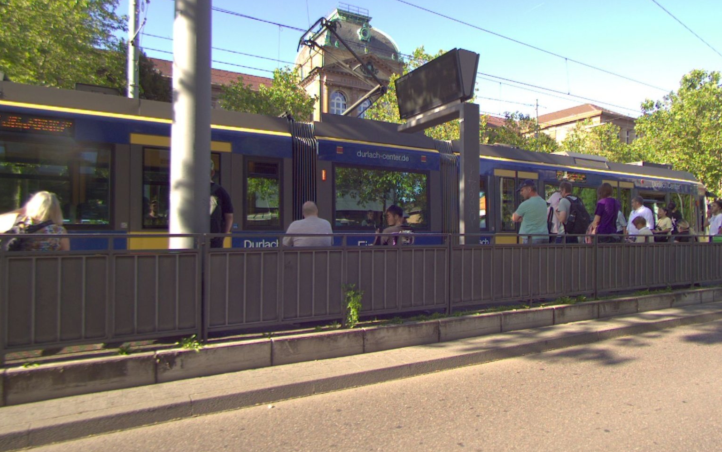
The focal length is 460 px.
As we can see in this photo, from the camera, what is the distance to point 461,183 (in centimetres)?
624

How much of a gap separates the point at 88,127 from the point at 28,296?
418 centimetres

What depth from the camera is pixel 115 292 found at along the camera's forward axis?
12.8ft

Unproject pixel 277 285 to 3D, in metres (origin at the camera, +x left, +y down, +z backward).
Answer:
(0.81, 0.56, -4.55)

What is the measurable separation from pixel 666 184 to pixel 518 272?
458 inches

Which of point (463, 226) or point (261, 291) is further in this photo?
point (463, 226)

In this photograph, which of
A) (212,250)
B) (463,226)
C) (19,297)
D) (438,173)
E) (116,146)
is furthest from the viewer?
(438,173)

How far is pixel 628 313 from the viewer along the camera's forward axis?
22.4 feet

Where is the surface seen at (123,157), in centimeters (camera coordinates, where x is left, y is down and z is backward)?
(365, -101, -724)

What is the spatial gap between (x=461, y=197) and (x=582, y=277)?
92.0 inches

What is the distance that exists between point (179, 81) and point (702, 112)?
36.2 m

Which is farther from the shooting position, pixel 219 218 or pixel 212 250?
pixel 219 218

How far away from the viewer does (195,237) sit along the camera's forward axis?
4285 mm

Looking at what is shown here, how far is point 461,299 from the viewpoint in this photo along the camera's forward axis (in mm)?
5691

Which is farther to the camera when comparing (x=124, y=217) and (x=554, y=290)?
(x=124, y=217)

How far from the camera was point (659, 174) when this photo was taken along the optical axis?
14541 millimetres

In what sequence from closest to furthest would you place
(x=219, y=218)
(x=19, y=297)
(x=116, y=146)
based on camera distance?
(x=19, y=297)
(x=219, y=218)
(x=116, y=146)

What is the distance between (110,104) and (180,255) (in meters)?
4.45

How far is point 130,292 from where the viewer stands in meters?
3.94

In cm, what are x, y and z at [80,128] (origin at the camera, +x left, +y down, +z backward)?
(413, -138, -695)

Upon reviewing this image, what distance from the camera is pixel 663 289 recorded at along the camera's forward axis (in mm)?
7641

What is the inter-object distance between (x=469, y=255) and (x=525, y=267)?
105cm

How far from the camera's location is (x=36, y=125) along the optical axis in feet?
22.1
